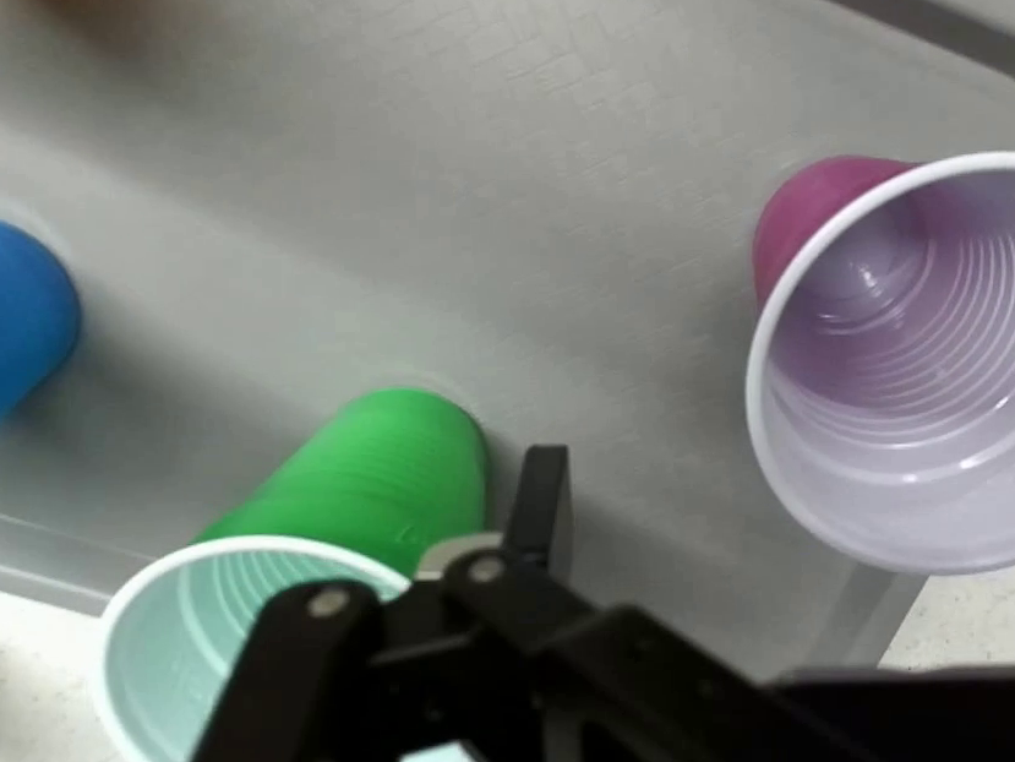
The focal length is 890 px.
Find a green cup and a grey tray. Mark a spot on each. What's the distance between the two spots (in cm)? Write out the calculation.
Green cup: pixel (375, 494), depth ~ 22.9 cm
Grey tray: pixel (392, 163), depth ~ 28.1 cm
Offset in the image plane ~ 9.8 cm
Depth offset = 28.1 - 22.9 = 5.2 cm
Straight-line distance = sqrt(offset in the image plane**2 + depth offset**2) = sqrt(9.8**2 + 5.2**2) = 11.1 cm
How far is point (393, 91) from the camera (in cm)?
27.3
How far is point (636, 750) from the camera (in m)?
0.084
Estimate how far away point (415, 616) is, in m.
0.112
